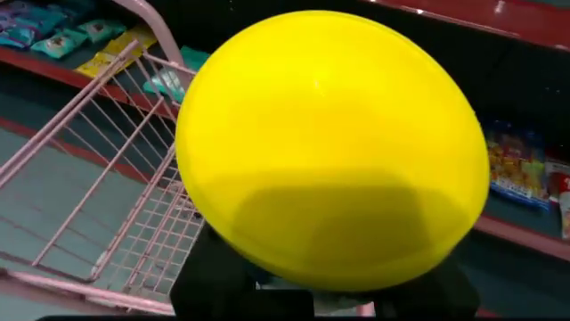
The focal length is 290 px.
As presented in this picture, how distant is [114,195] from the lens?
1.144 meters

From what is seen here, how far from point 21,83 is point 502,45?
1.907 meters

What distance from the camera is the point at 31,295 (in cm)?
30.8

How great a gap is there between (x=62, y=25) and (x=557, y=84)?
1.362 metres

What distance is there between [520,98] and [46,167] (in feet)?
5.555

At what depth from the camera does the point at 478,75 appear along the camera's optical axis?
71.2 cm

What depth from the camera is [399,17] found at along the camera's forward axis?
0.669 meters

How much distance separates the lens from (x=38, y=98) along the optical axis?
4.466ft

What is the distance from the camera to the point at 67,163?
1.252 meters

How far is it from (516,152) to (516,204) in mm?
139

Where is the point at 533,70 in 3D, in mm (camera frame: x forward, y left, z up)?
(664, -562, 213)

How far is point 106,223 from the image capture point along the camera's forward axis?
1086mm

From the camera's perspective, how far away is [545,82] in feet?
2.214

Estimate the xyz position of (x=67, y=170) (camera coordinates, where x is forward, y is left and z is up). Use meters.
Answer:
(1.232, 0.926, -0.027)

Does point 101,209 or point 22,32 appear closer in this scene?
point 22,32

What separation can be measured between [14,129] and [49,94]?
0.689 feet

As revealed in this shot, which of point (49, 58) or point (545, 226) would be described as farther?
point (49, 58)

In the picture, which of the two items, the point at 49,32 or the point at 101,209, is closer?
the point at 49,32

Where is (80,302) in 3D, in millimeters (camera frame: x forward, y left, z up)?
(362, 256, -172)

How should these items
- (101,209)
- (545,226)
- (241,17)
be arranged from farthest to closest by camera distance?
(101,209), (241,17), (545,226)

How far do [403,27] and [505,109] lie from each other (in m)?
0.351

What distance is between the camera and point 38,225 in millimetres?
1104

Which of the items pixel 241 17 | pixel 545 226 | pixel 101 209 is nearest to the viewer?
pixel 545 226
